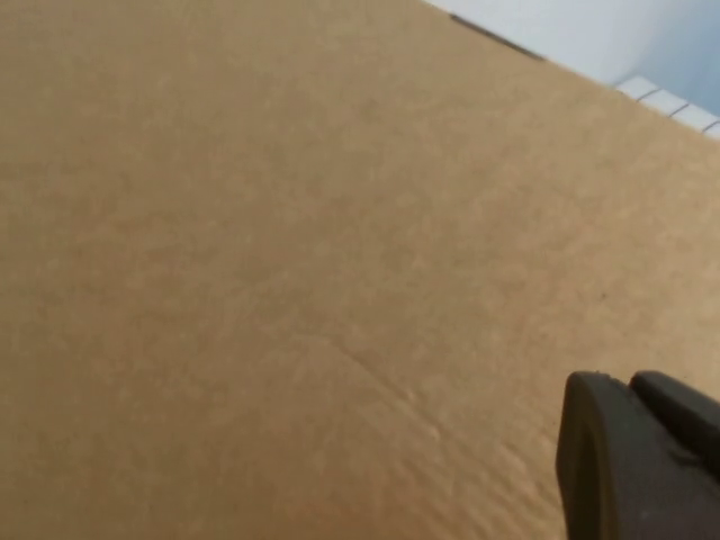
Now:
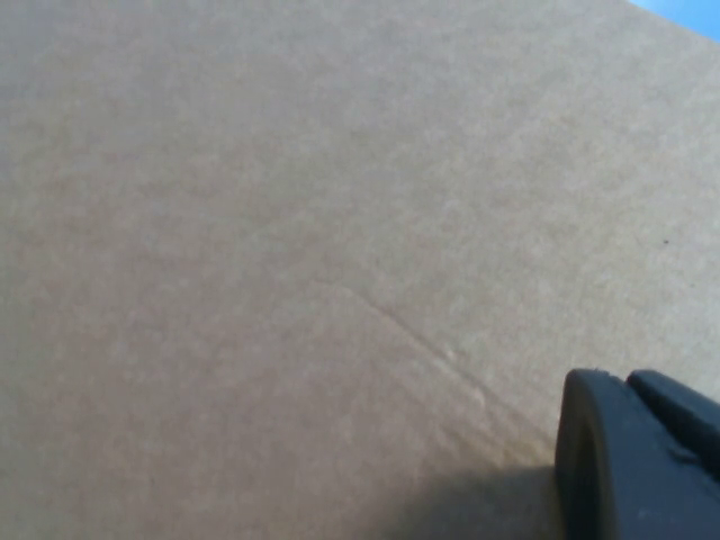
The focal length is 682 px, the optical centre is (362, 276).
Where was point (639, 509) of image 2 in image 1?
on the gripper
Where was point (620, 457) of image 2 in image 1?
on the gripper
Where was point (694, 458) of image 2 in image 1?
on the gripper
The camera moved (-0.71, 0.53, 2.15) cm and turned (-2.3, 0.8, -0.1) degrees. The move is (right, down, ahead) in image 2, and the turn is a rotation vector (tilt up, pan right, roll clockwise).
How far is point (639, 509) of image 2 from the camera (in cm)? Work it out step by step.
In image 1: it moves with the camera, so can't triangulate
Depth by eye ≈ 7.8 cm
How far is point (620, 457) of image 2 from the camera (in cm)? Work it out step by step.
In image 1: it moves with the camera, so can't triangulate
Depth by eye ≈ 8.8 cm
